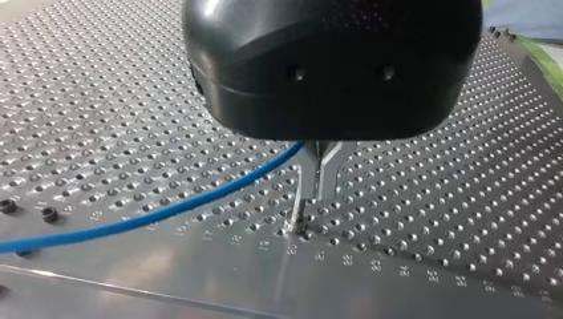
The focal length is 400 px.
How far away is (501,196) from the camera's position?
14.49 inches

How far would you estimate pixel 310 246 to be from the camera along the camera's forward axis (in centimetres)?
28.9

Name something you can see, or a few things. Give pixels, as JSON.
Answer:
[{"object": "blue cable", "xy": [166, 212]}]

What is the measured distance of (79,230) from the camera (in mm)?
272

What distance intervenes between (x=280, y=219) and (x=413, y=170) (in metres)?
0.152

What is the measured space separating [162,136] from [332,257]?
0.633 feet

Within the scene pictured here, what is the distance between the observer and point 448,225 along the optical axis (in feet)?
1.070

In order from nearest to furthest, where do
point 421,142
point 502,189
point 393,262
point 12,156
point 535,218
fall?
1. point 393,262
2. point 12,156
3. point 535,218
4. point 502,189
5. point 421,142

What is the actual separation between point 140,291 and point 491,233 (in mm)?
268

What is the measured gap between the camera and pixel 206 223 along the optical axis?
0.293 meters

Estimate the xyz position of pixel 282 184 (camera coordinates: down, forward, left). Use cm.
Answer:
(1.0, 33.9, 0.3)

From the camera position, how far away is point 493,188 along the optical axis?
37.5cm

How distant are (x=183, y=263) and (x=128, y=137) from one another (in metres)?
0.153

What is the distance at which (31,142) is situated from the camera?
0.337m

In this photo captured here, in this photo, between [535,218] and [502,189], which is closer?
[535,218]

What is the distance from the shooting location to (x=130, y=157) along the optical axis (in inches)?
13.39

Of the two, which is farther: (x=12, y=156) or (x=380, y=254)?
(x=12, y=156)

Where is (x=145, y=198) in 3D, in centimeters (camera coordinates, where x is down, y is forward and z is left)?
(2.0, 30.4, 10.6)
